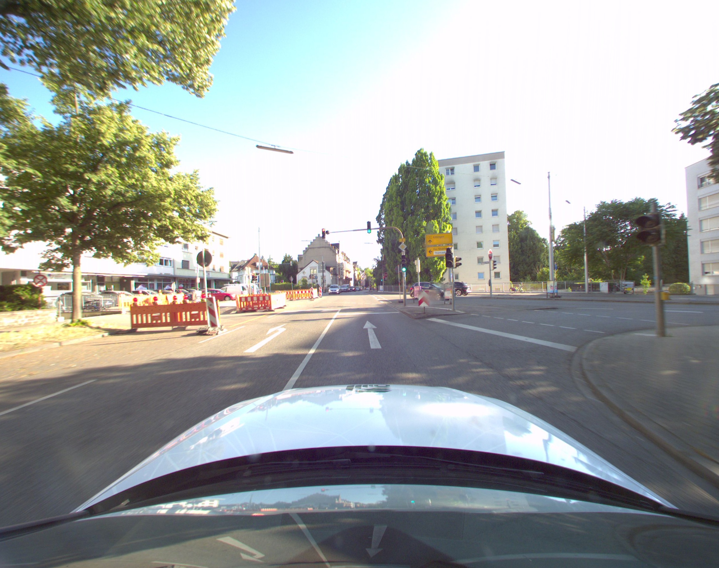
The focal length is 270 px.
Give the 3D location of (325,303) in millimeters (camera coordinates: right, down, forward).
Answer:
(-3333, 1780, 22905)

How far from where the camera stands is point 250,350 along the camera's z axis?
6.62 meters

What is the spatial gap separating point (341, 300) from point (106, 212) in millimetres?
18245

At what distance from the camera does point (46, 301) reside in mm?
12963

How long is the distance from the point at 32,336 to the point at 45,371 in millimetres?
5692

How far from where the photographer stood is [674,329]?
805cm

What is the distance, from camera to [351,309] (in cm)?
1689

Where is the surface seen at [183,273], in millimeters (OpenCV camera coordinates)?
(-28897, -1372, 42995)

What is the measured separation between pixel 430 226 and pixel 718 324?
109ft

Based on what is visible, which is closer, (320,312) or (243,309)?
(320,312)

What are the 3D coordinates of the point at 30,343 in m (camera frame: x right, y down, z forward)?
(-10.19, 1.84, 8.19)

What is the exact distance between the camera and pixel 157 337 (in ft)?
30.9

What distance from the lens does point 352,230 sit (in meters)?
20.1

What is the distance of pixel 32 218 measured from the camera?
9.56 metres

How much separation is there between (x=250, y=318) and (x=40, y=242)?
309 inches

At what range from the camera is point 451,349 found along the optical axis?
6356 mm

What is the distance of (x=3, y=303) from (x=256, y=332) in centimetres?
1335

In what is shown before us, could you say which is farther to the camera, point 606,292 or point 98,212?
point 606,292

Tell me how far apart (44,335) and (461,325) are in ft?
47.5

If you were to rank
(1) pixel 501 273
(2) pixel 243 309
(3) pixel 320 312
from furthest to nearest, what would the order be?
(1) pixel 501 273, (2) pixel 243 309, (3) pixel 320 312

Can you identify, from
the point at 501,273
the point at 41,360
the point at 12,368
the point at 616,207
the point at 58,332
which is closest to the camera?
the point at 12,368

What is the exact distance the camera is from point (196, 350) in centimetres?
698

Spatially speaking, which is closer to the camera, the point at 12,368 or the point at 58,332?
the point at 12,368
